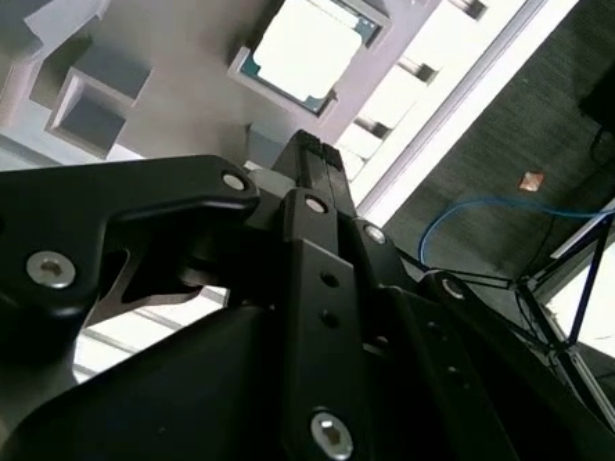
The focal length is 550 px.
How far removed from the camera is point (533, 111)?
1.240m

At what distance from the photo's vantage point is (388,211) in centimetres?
34.9

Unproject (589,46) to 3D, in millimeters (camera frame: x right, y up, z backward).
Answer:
(581, 382, -1160)

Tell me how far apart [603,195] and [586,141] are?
0.458ft

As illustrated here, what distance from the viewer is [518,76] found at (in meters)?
1.190

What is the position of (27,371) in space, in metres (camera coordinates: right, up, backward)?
(-0.037, -0.019, -0.071)

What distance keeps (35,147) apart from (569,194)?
4.353 ft

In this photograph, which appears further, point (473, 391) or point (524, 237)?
point (524, 237)

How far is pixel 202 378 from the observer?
73 millimetres

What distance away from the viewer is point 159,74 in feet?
0.922

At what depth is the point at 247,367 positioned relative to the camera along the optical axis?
79 mm

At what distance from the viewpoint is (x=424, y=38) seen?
0.287 m

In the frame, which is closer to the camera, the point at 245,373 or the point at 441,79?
the point at 245,373

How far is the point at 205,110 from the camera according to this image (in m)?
0.295

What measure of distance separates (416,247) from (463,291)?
133.7 centimetres

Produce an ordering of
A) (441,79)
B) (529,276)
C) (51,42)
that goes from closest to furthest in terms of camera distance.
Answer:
1. (51,42)
2. (441,79)
3. (529,276)

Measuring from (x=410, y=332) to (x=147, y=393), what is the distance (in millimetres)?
47

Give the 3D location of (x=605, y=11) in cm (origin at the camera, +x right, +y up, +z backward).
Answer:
(59.5, 43.8, -112.0)

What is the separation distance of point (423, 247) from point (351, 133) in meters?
1.162

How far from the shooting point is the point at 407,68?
0.978 ft

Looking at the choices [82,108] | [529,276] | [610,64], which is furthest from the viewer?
[529,276]

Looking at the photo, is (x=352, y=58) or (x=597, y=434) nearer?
(x=597, y=434)
